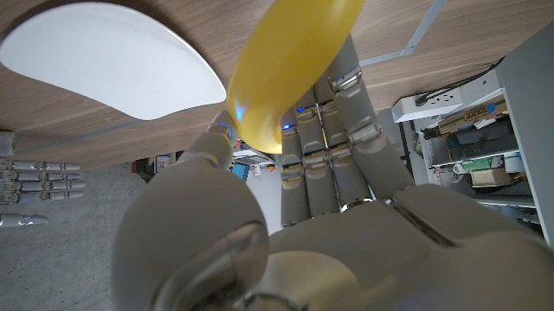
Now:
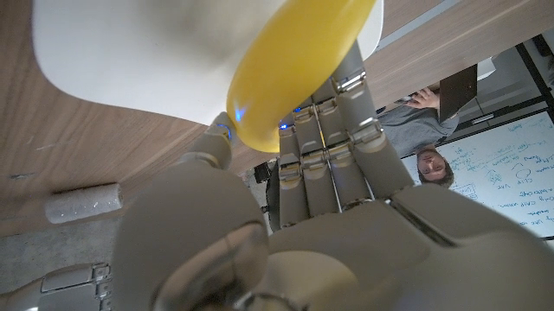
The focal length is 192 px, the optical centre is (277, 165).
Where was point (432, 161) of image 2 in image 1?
hidden
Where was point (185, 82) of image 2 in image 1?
[98, 80]
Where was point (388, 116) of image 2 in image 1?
hidden
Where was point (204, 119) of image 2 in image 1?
[112, 103]
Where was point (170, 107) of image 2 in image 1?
[84, 90]
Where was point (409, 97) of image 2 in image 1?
hidden
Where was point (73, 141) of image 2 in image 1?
out of view
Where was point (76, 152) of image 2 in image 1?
out of view
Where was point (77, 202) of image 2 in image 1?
out of view
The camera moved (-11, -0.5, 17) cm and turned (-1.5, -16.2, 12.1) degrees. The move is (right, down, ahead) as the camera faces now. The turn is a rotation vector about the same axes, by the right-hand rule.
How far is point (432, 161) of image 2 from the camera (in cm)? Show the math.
Match in image 1: hidden, so can't triangulate
Depth by eye ≈ 132.2 cm
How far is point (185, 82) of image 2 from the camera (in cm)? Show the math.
Match in image 1: (98, 80)
Lens distortion: small, but non-square pixels can throw off triangulation
Depth by eye ≈ 17.1 cm
